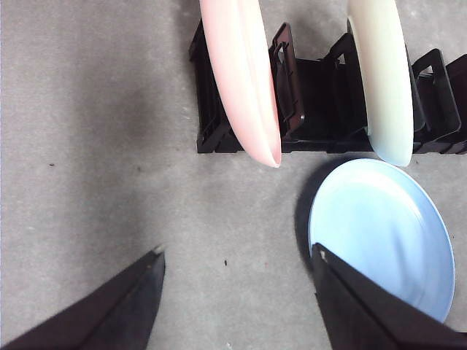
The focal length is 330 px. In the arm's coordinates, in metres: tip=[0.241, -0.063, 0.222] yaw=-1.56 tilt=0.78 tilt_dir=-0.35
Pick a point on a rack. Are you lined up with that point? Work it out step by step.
Rack: at (321, 94)
Where the gripper would land if it went straight down: (167, 282)
Offset right in the image: about 0.166 m
Offset up in the image: about 0.221 m
Image right, in the arm's axes = (cos(yaw), sin(yaw)) = (cos(-1.56), sin(-1.56)) = (0.011, -1.000)
Image up, in the arm's axes = (-sin(yaw), cos(yaw)) = (1.000, 0.011)
Move = offset right * image right + offset up * image up = 0.166 * (0.011, -1.000) + 0.221 * (1.000, 0.011) = (0.223, -0.164) m
Target = tip + move = (0.241, -0.063) + (0.223, -0.164) = (0.464, -0.227) m
Distance to move = sqrt(0.223^2 + (-0.164)^2) = 0.277 m
Lined up (within 0.02 m)? 0.277 >= 0.02, so no
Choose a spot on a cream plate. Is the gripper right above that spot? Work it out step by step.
Cream plate: at (382, 81)
Where the gripper would land if it went straight down: (167, 282)
Offset right in the image: about 0.146 m
Offset up in the image: about 0.153 m
Image right, in the arm's axes = (cos(yaw), sin(yaw)) = (cos(-1.56), sin(-1.56)) = (0.011, -1.000)
Image up, in the arm's axes = (-sin(yaw), cos(yaw)) = (1.000, 0.011)
Move = offset right * image right + offset up * image up = 0.146 * (0.011, -1.000) + 0.153 * (1.000, 0.011) = (0.155, -0.144) m
Target = tip + move = (0.241, -0.063) + (0.155, -0.144) = (0.396, -0.207) m
Distance to move = sqrt(0.155^2 + (-0.144)^2) = 0.212 m
Lined up (within 0.02 m)? 0.212 >= 0.02, so no
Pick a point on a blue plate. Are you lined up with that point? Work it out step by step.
Blue plate: at (379, 233)
Where the gripper would land if it went straight down: (167, 282)
Offset right in the image: about 0.246 m
Offset up in the image: about 0.059 m
Image right, in the arm's axes = (cos(yaw), sin(yaw)) = (cos(-1.56), sin(-1.56)) = (0.011, -1.000)
Image up, in the arm's axes = (-sin(yaw), cos(yaw)) = (1.000, 0.011)
Move = offset right * image right + offset up * image up = 0.246 * (0.011, -1.000) + 0.059 * (1.000, 0.011) = (0.062, -0.245) m
Target = tip + move = (0.241, -0.063) + (0.062, -0.245) = (0.303, -0.308) m
Distance to move = sqrt(0.062^2 + (-0.245)^2) = 0.253 m
Lined up (within 0.02 m)? 0.253 >= 0.02, so no
